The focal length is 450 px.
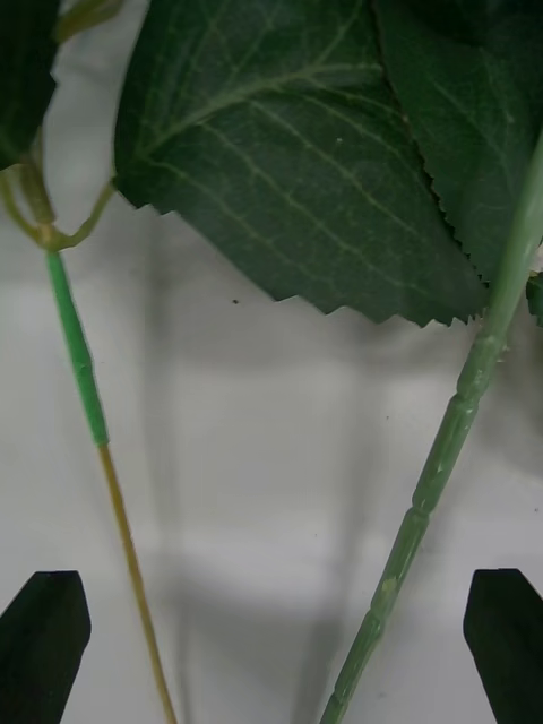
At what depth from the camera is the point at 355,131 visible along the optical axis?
0.226 ft

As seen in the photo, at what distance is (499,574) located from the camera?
0.297 ft

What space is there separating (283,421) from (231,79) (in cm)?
7.5

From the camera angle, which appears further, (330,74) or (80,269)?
(80,269)

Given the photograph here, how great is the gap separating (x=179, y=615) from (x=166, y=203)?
0.391 feet

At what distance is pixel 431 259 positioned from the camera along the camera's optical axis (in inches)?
2.71

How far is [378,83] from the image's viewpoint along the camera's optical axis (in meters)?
0.072

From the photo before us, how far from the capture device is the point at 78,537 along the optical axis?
0.428 ft

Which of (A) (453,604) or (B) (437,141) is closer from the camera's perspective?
(B) (437,141)

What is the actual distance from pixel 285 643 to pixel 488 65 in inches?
5.90

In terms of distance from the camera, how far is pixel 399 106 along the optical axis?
0.073 meters

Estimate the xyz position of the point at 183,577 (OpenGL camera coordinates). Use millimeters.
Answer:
(-24, -62, -129)

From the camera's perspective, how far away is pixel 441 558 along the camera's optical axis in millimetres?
117

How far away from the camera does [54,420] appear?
0.404 feet

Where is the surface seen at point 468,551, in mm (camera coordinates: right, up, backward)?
(53, -49, -116)

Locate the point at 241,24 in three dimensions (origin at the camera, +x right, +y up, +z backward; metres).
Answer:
(-0.004, 0.055, -0.071)

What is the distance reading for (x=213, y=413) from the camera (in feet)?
0.382

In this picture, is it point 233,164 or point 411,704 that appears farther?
point 411,704

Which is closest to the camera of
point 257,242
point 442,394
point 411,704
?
point 257,242

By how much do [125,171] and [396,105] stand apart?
0.153 ft

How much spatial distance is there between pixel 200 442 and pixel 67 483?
0.043 metres

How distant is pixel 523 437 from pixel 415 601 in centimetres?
5.4

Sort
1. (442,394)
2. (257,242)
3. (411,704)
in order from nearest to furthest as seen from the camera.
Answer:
1. (257,242)
2. (442,394)
3. (411,704)
